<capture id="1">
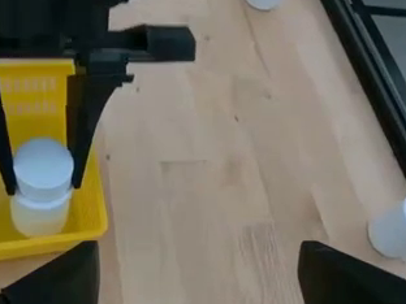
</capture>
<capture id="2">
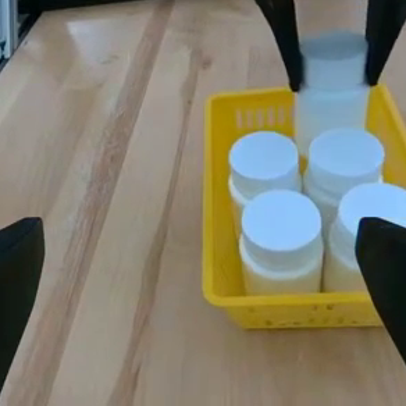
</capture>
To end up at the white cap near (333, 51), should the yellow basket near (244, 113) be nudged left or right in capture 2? right
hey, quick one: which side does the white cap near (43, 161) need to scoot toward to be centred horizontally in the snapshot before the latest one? right
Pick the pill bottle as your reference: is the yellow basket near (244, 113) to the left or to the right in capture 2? left
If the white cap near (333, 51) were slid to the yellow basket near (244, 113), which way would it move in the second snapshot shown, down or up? down
